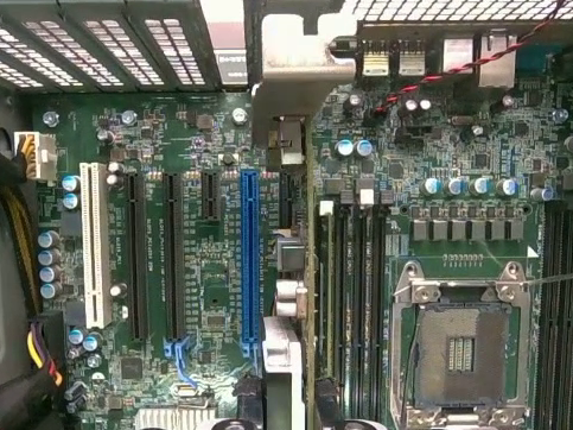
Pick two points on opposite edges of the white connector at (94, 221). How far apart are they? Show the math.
Real size ≈ 8.4 cm
Edges: (92, 162), (99, 326)
Size in pixels = √((99 − 92)² + (326 − 162)²) = 164 px
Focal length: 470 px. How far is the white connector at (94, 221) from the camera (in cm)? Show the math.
Depth = focal length × real size / size in pixels = 470 × 8.4 / 164 = 24.1 cm
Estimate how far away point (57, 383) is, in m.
0.212
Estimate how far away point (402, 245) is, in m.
0.252
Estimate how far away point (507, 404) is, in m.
0.258
